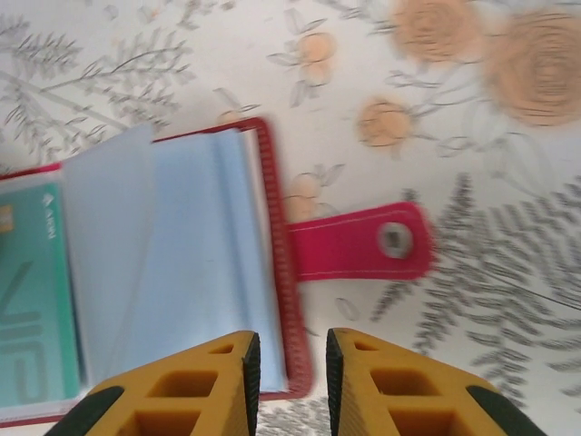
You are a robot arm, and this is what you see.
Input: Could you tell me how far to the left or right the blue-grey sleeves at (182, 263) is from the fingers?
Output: 4.1cm to the left
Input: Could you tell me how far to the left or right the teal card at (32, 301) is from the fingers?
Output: 10.5cm to the left
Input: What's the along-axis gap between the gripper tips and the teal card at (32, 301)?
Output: 4.4cm
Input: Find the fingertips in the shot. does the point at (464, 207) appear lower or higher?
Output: higher
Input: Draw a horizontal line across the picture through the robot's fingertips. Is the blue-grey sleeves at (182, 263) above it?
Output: yes
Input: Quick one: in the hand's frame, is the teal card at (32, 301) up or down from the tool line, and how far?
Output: 2.1cm down
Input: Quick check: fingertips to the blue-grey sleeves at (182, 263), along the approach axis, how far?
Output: 4.3cm
